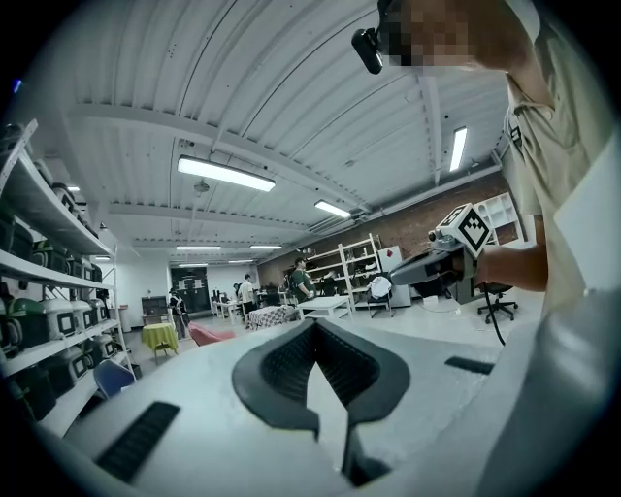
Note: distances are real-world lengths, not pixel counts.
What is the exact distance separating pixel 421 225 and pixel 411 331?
2.695 m

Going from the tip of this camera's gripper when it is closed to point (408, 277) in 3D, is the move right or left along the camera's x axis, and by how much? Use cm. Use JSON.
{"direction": "right", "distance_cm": 14.1}

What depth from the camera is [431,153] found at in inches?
79.81

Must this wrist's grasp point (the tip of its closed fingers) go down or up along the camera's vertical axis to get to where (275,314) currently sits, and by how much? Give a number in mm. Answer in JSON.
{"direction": "down", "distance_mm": 1467}

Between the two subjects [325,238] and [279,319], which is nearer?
[279,319]

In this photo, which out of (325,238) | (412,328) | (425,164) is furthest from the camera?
(325,238)

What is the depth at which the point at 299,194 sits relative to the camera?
2964 millimetres

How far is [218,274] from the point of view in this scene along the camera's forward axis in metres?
5.263

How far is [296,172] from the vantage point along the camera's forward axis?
1939 millimetres

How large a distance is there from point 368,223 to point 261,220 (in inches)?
123.87

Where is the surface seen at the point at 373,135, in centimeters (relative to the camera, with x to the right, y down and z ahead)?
(85.8, -155.9, 167.4)

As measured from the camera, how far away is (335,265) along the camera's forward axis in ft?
14.852

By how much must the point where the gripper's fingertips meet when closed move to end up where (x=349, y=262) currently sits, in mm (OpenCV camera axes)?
(1086, 400, 4005)

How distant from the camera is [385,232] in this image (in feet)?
13.201

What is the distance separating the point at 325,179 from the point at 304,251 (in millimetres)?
3179

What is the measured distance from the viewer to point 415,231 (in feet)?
11.319

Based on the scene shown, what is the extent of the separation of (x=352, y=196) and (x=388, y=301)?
2.552 metres

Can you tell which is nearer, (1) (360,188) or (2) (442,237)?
(2) (442,237)

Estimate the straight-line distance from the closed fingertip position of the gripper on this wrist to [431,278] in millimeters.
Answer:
183

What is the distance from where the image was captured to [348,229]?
4.824m

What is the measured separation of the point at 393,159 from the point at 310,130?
1.645 m

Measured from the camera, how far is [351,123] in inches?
57.97

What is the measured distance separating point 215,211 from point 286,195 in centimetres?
157.7

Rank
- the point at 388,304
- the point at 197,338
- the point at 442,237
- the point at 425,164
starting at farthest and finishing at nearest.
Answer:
the point at 388,304 > the point at 425,164 > the point at 197,338 > the point at 442,237

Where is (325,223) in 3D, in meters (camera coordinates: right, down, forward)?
(0.447, -0.740, 4.653)

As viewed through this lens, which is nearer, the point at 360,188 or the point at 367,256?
the point at 360,188

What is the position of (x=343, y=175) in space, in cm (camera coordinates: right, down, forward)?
(58.1, -132.9, 253.4)
